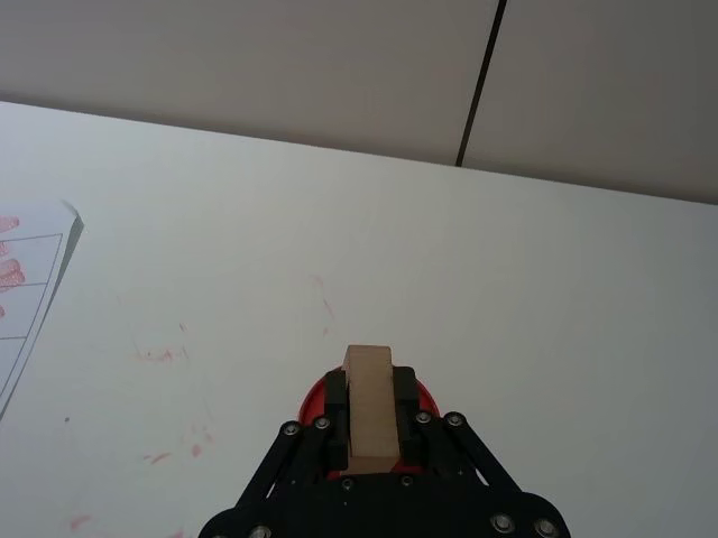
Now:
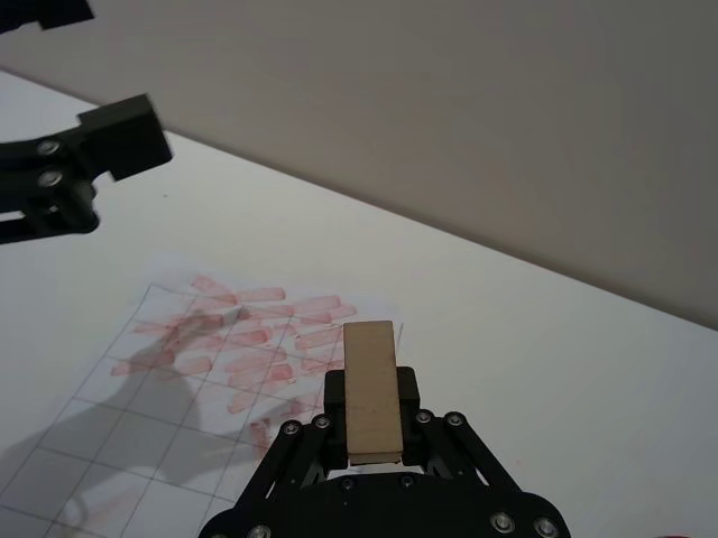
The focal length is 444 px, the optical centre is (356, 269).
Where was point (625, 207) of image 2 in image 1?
[288, 32]
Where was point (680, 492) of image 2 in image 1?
[377, 305]
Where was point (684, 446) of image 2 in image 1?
[384, 262]
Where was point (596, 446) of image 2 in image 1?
[297, 286]
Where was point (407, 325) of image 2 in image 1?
[88, 218]
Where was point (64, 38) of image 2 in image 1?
out of view
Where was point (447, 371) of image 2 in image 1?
[133, 255]
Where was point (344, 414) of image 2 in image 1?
on the gripper
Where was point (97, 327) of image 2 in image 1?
out of view
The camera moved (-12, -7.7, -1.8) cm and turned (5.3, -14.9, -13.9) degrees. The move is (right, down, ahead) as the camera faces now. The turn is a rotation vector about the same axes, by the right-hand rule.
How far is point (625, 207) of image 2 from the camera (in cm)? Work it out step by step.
Same point in image 1: (288, 32)
Lens distortion: small
Without the rotation = (288, 32) rotated by (-5.3, 14.9, 13.9) degrees = (456, 85)
Shift in x = 456 − 625 = -169 px
Pixels from centre = 456 − 356 = 100 px
Depth = (focal length × move right − pixels from centre × move ahead) ÷ shift = (444 × (-12) − 100 × (-1.8)) ÷ (-169) = (-5328 − (-180)) ÷ (-169) = -5148 ÷ (-169) = 30.5 cm
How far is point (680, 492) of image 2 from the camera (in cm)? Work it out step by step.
Same point in image 1: (377, 305)
Lens distortion: small
Without the rotation = (377, 305) rotated by (-5.3, 14.9, 13.9) degrees = (482, 368)
Shift in x = 482 − 680 = -198 px
Pixels from centre = 482 − 356 = 126 px
Depth = (focal length × move right − pixels from centre × move ahead) ÷ shift = (444 × (-12) − 126 × (-1.8)) ÷ (-198) = (-5328 − (-226.8)) ÷ (-198) = -5101.2 ÷ (-198) = 25.8 cm
